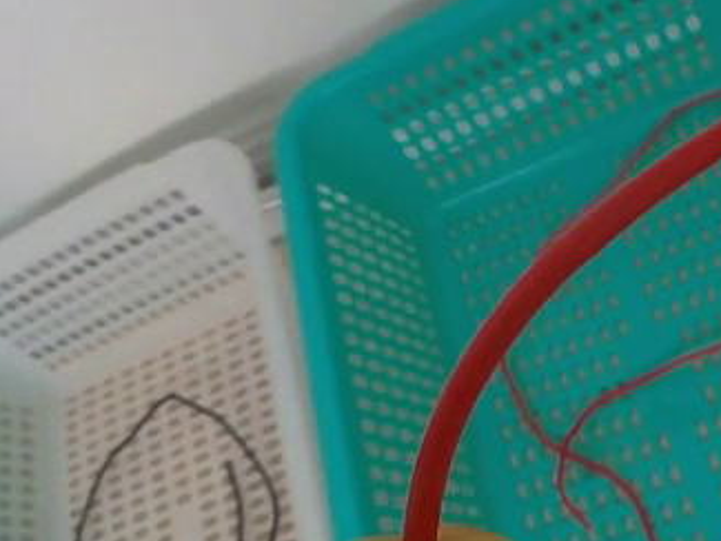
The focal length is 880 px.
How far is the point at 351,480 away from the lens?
35.3 cm

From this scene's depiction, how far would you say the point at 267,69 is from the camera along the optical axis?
574mm

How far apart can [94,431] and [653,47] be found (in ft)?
1.32

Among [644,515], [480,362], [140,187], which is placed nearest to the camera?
[480,362]

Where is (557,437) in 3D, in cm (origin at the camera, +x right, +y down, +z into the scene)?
(9.6, 8.1, 42.0)

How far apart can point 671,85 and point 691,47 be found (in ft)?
0.07

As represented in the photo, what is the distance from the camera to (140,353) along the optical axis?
566 mm

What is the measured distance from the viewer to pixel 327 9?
539mm

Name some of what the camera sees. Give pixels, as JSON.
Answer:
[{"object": "red cable", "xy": [602, 218]}]

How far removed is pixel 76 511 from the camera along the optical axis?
54.3cm

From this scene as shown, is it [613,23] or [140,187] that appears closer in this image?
[613,23]

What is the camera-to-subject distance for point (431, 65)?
0.43 m

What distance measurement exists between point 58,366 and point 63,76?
18.5 cm

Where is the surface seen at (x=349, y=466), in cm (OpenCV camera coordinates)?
(-0.4, 7.9, 35.5)

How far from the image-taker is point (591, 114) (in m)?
0.46

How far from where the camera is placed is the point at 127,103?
0.58 meters

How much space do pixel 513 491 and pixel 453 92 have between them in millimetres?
202

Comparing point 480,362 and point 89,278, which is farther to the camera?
point 89,278
